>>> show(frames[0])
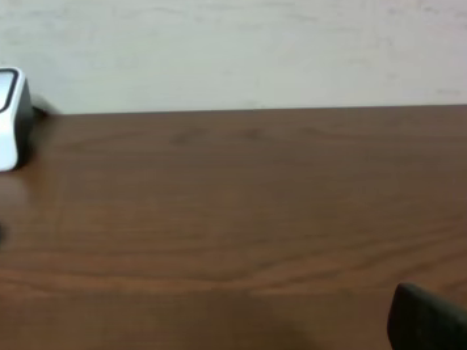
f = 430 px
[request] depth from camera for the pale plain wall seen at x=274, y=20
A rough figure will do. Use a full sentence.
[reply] From the viewpoint of this photo, the pale plain wall seen at x=274, y=20 is 554mm away.
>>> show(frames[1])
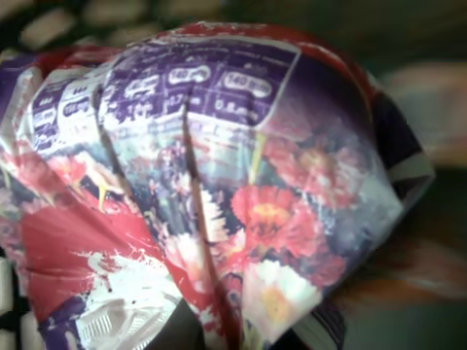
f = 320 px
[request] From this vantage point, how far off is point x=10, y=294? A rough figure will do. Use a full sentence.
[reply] Along the camera's viewing axis, point x=10, y=294 is 146mm out.
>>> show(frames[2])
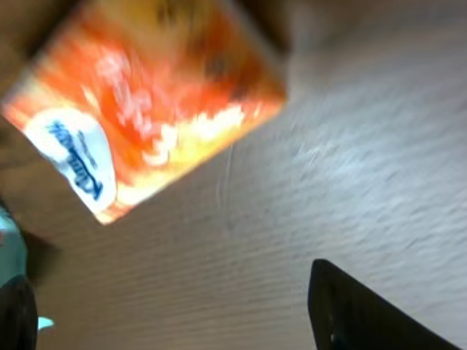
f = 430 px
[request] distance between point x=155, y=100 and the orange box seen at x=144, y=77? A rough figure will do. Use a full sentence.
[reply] From point x=155, y=100 to the orange box seen at x=144, y=77 it is 7mm.
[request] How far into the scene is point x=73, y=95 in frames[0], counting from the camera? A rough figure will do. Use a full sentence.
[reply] Looking through the camera, point x=73, y=95 in frames[0] is about 569mm away.
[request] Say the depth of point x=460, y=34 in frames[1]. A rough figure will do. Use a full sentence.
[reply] Looking through the camera, point x=460, y=34 in frames[1] is about 167mm away.
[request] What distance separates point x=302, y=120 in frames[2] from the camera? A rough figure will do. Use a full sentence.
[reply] The scene depth at point x=302, y=120 in frames[2] is 137mm.
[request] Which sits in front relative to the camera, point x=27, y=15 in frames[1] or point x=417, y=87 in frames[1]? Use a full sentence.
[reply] The nearer to the camera, of point x=27, y=15 in frames[1] and point x=417, y=87 in frames[1], is point x=27, y=15 in frames[1].
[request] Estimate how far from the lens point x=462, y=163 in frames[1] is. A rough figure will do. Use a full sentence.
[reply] Point x=462, y=163 in frames[1] lies at roughly 186mm from the camera.
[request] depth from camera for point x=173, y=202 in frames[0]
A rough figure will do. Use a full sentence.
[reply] The camera is separated from point x=173, y=202 in frames[0] by 422mm.
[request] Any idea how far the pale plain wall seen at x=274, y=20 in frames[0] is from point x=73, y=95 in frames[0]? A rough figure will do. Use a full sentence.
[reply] The distance separating the pale plain wall seen at x=274, y=20 in frames[0] and point x=73, y=95 in frames[0] is roughly 288mm.
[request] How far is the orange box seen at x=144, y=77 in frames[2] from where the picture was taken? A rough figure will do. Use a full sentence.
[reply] Relative to the camera, the orange box seen at x=144, y=77 in frames[2] sits at a depth of 105mm.
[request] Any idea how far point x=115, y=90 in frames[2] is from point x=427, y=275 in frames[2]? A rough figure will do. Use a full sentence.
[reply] Point x=115, y=90 in frames[2] and point x=427, y=275 in frames[2] are 123mm apart.
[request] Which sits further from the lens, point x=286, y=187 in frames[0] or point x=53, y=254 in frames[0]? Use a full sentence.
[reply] Of point x=53, y=254 in frames[0] and point x=286, y=187 in frames[0], the one farther from the camera is point x=286, y=187 in frames[0].
